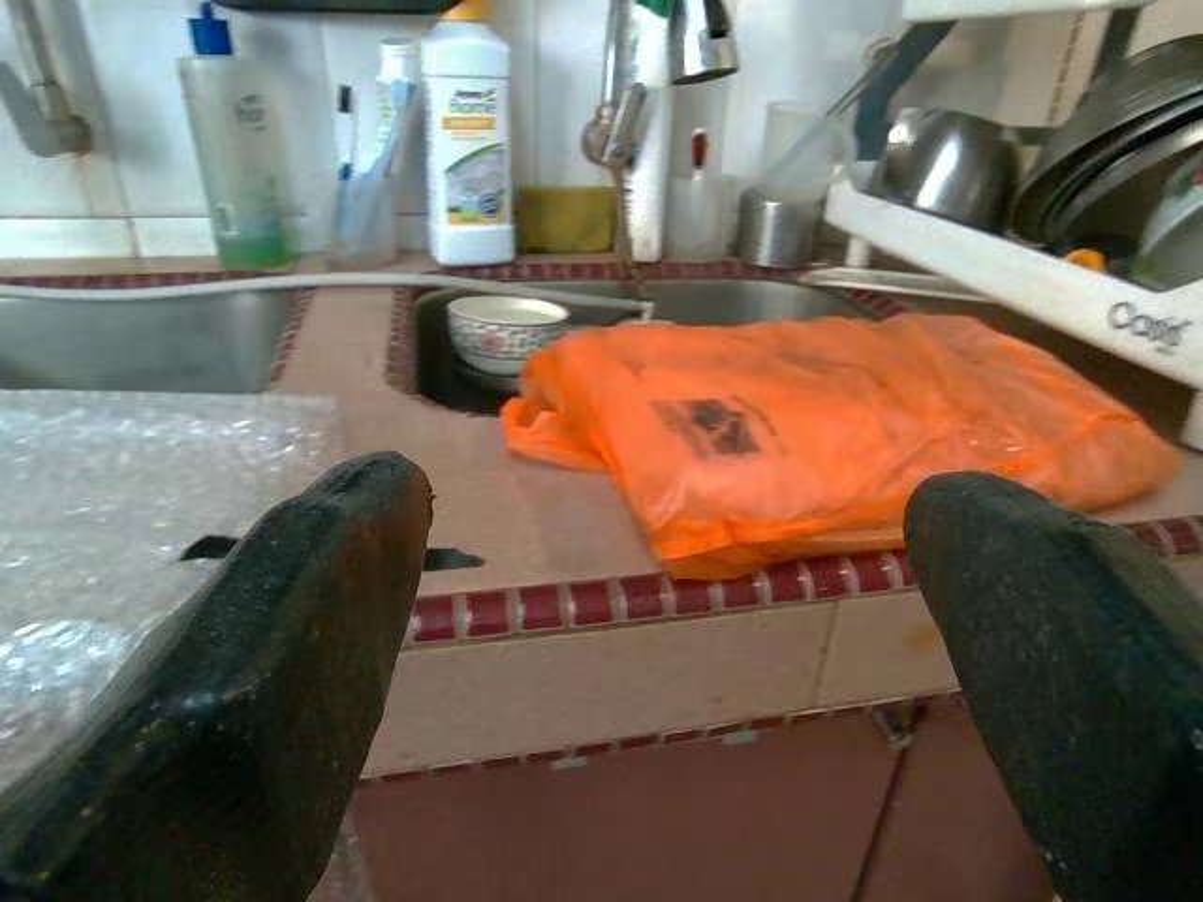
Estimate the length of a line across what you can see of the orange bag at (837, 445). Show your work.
Physical size ≈ 31.4 cm
Opposite edges: (519, 457), (1157, 433)
Size in pixels = sqrt((1157 - 519)^2 + (457 - 433)^2) = 638 px
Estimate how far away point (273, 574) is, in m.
0.07
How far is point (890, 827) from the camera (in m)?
0.49
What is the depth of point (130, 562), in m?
0.27
